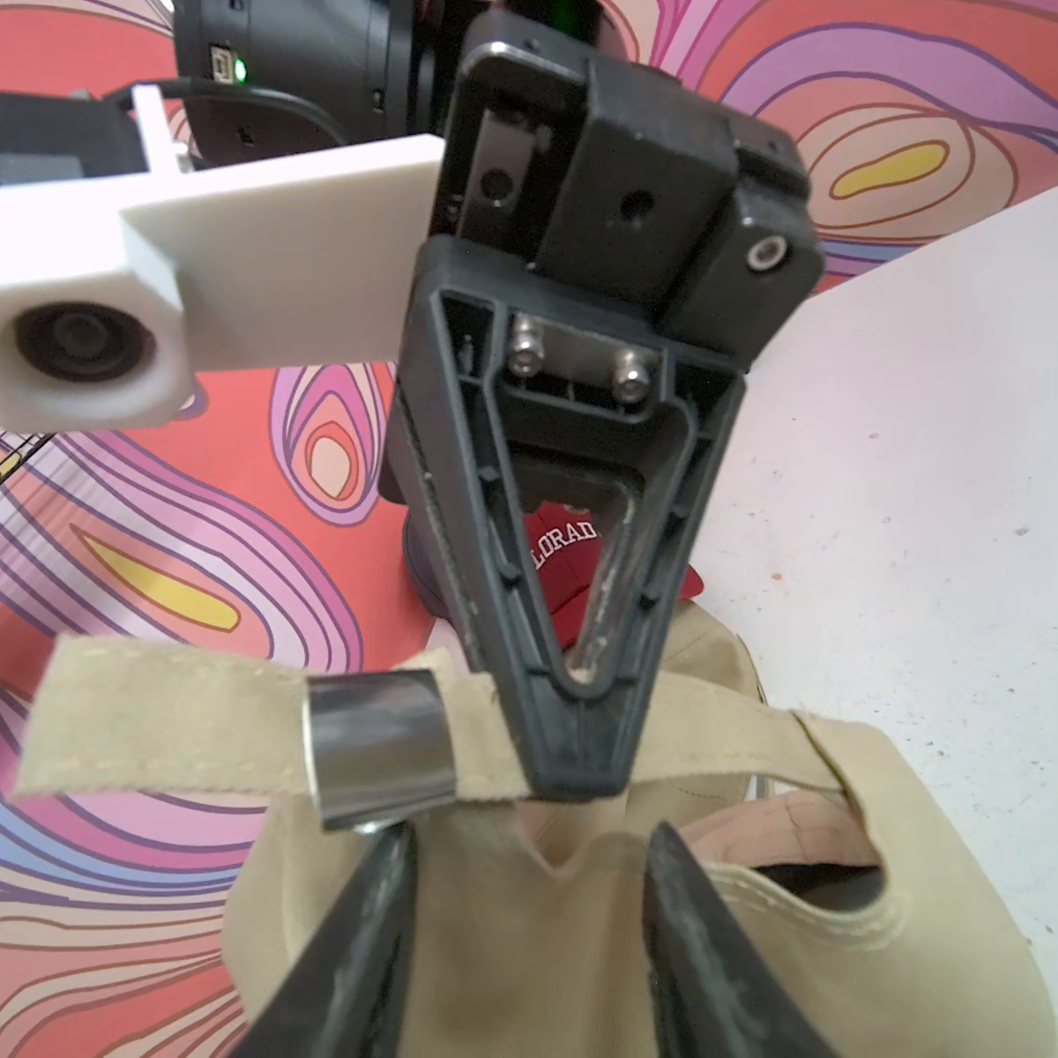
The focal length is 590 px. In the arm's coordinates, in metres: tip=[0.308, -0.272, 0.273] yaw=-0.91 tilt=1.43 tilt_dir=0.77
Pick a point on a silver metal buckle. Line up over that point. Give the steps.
Silver metal buckle: at (382, 747)
Where the gripper would land: (522, 855)
Gap right in the image ≈ 0.002 m
Gap up in the image ≈ 0.000 m
Image right, in the arm's axes = (cos(yaw), sin(yaw)) = (cos(-0.91), sin(-0.91)) = (0.614, -0.790)
Image up, in the arm's axes = (-sin(yaw), cos(yaw)) = (0.790, 0.614)
Move = gap right × image right + gap up × image up = 0.002 × (0.614, -0.790) + 0.000 × (0.790, 0.614) = (0.001, -0.002) m
Target = tip + move = (0.308, -0.272) + (0.001, -0.002) = (0.309, -0.274) m
Distance to move = √(0.001² + (-0.002)²) = 0.002 m
Already lined up (within 0.02 m)? 0.002 < 0.02, so yes
